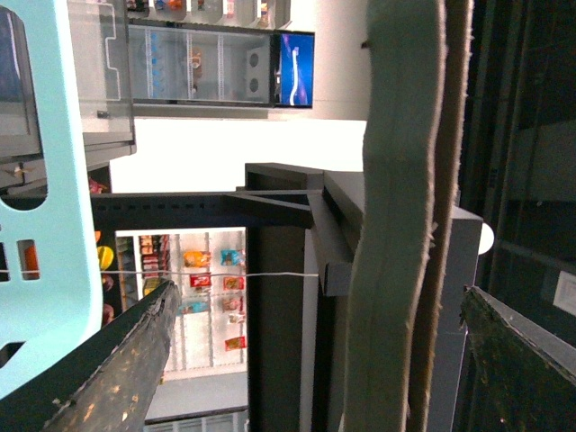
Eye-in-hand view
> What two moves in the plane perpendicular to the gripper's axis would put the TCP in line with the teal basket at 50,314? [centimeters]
left by 15.4 cm and down by 9.0 cm
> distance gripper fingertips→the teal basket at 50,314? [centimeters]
19.6 cm
